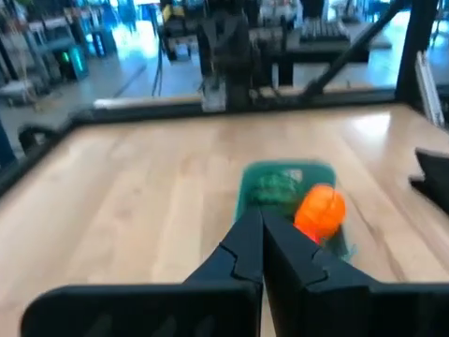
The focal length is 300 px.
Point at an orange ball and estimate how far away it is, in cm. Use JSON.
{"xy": [321, 212], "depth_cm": 28.0}
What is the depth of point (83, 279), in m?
0.30
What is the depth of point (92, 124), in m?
0.67
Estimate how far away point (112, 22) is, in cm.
427.1
